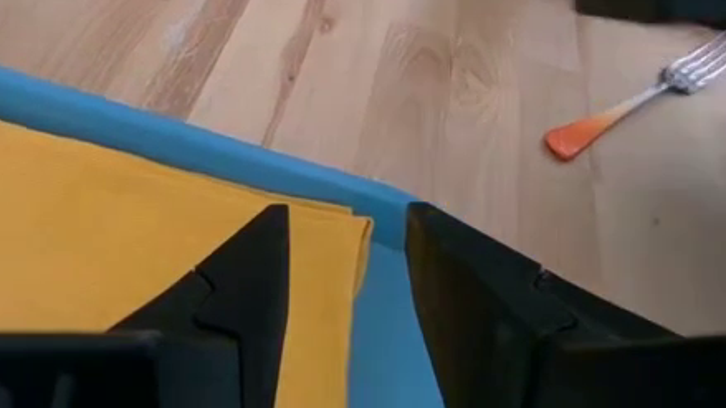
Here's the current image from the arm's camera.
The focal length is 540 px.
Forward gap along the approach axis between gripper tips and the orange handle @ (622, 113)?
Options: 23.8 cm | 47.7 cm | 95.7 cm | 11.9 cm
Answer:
23.8 cm
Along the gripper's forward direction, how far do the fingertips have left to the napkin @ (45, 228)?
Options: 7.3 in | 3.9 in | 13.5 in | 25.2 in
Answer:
3.9 in
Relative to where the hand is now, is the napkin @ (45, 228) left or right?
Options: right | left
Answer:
left
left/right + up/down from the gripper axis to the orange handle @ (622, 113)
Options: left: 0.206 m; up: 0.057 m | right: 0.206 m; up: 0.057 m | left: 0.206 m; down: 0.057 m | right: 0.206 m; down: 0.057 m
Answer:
right: 0.206 m; down: 0.057 m
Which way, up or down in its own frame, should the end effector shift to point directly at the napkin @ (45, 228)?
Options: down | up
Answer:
down
